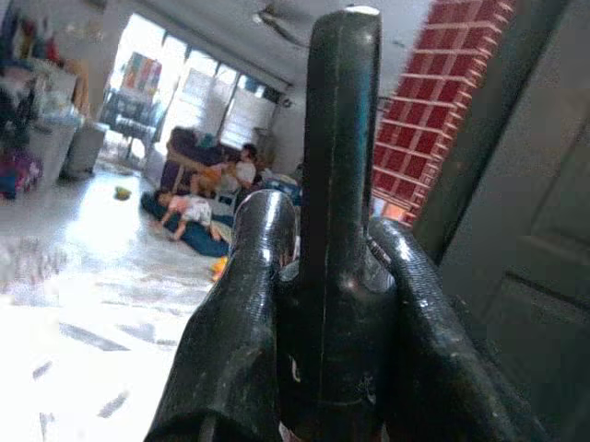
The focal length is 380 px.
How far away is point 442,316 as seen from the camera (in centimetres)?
5.8

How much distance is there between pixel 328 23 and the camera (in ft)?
0.206

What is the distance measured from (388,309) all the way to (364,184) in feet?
0.070

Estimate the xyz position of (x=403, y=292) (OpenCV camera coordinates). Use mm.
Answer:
(18, 12, 65)

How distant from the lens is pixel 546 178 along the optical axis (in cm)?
67.4

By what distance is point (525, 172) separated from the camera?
0.678m

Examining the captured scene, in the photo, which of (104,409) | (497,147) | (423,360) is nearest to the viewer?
(423,360)

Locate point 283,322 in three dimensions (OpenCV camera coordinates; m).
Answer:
(-0.003, 0.017, 0.064)

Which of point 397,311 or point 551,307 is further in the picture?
point 551,307

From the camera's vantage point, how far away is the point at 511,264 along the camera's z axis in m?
0.699

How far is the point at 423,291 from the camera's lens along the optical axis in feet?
0.206

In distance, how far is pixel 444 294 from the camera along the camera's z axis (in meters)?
0.063

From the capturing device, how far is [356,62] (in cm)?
6.2

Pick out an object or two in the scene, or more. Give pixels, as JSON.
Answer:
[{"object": "person", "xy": [242, 171]}, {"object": "blue mat", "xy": [190, 226]}]

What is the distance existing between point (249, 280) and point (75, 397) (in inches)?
55.26

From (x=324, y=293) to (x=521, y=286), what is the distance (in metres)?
0.762

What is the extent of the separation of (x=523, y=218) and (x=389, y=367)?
740 mm

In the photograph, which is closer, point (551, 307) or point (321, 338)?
point (321, 338)
